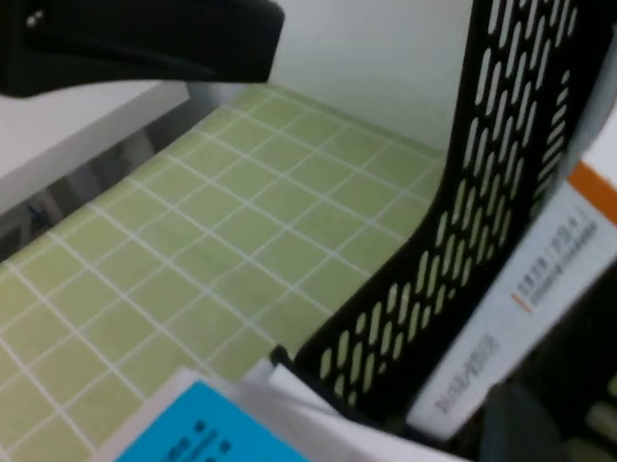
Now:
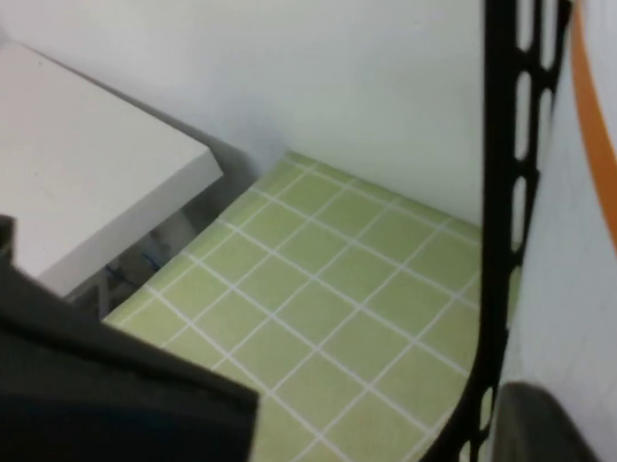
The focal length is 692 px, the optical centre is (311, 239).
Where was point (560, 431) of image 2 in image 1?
on the gripper
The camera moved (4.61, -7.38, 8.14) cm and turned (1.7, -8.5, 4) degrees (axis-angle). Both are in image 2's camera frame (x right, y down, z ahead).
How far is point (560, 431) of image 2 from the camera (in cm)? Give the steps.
Match in image 1: it moves with the camera, so can't triangulate
Estimated depth ~ 9.3 cm
